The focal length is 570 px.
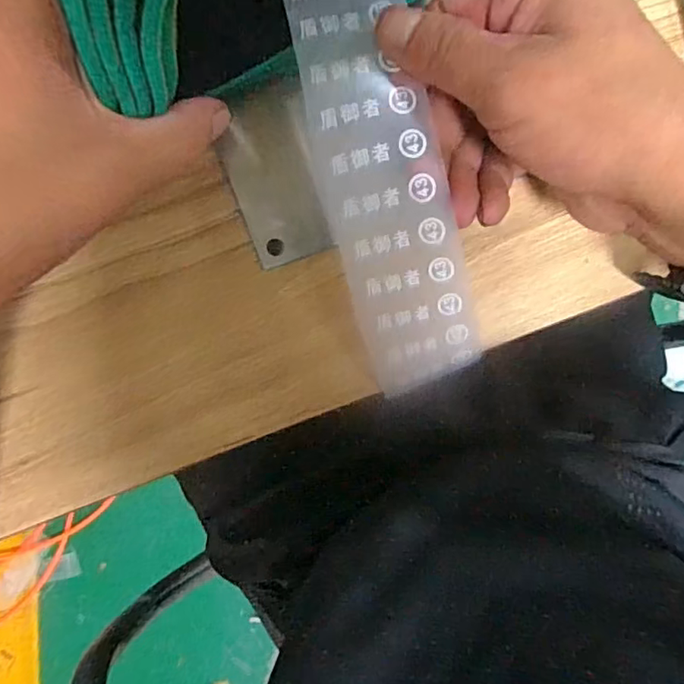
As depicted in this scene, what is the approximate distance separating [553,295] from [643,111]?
10.3 cm

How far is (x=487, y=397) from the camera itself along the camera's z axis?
0.398m

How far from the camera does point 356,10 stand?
0.206 m

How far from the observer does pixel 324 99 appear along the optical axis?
0.679 ft

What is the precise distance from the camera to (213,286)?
24.3 centimetres

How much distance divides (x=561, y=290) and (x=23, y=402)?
0.238 meters

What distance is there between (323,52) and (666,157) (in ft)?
0.396

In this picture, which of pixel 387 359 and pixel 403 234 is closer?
pixel 403 234

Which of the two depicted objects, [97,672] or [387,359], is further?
[97,672]

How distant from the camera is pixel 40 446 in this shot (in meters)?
0.247

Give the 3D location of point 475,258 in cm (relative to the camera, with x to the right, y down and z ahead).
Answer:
(5.8, -3.6, 24.5)

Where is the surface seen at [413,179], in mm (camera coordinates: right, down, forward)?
(26, -59, 207)

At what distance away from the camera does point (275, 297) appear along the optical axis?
244 millimetres

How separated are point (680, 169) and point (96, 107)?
0.553ft

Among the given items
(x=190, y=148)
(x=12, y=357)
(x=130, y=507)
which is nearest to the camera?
(x=190, y=148)

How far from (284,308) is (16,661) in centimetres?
127.2

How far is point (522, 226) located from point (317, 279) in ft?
0.303

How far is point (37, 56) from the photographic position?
0.494 feet

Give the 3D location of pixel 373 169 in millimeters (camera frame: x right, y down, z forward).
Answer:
(11, -63, 209)

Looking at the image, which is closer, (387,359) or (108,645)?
(387,359)

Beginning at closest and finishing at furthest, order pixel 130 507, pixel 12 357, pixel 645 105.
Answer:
1. pixel 645 105
2. pixel 12 357
3. pixel 130 507

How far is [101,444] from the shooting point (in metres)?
0.249

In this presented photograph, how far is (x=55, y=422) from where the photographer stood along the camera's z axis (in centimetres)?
24.6
